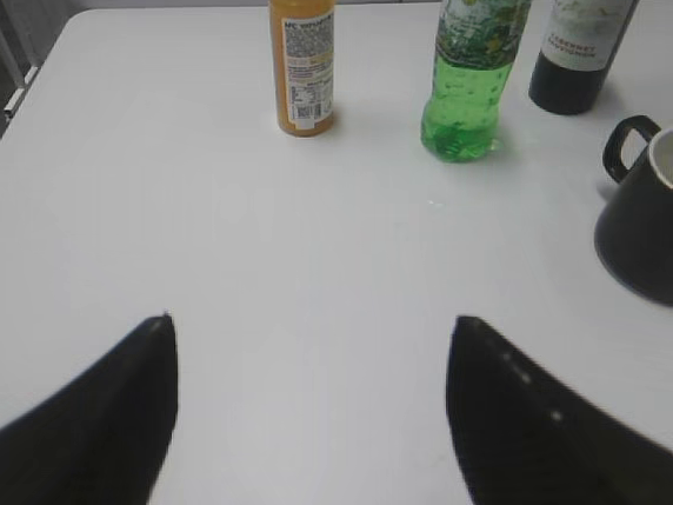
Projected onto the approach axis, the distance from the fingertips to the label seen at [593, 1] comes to 37 cm.
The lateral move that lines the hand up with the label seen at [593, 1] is 22 cm to the right.
